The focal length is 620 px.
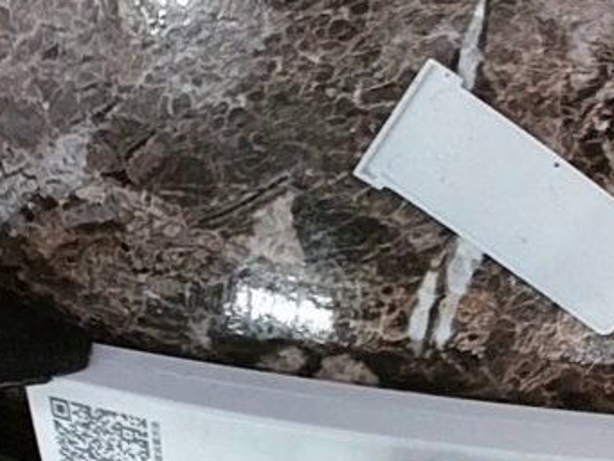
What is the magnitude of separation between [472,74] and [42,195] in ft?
0.328

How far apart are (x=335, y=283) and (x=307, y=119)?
34 mm

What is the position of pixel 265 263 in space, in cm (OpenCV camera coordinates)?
(-0.9, 0.7, 12.9)

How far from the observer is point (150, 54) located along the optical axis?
0.126 metres

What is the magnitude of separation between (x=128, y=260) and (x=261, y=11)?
6.2 centimetres

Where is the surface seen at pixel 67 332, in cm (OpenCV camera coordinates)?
(-5.5, 2.2, 13.3)

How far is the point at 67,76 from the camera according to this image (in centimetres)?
13.1

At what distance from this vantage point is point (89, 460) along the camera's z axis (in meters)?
0.126

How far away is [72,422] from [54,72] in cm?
7.8

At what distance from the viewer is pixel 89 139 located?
13.3 centimetres

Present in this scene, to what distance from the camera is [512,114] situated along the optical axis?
11.2 centimetres

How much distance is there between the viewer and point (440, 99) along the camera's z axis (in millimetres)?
113

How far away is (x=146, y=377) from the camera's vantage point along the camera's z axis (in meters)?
0.125

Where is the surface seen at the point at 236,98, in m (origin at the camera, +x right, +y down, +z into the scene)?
(-0.014, -0.027, 0.123)

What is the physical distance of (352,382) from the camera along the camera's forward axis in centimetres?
13.1

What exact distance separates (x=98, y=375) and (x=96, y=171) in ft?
0.147

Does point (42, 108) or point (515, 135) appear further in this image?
point (42, 108)

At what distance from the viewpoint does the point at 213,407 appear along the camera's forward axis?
0.382 ft

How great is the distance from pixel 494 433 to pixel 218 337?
63 mm

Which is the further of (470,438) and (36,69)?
(36,69)
